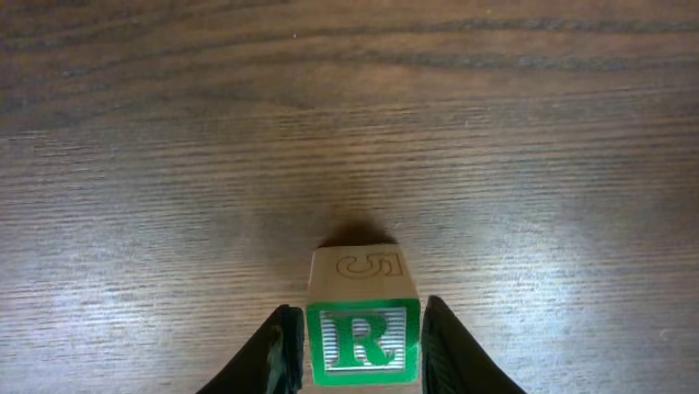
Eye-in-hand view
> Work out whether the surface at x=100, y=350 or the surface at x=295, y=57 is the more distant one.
surface at x=100, y=350
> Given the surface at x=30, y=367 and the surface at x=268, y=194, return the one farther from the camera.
surface at x=30, y=367
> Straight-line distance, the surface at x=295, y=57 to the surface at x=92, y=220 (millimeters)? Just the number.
86
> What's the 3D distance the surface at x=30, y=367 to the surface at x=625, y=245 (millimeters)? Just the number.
228
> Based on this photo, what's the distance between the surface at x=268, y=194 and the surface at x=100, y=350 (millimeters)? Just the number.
95
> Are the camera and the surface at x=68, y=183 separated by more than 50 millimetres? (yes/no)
yes
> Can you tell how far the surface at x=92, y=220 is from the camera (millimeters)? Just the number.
117
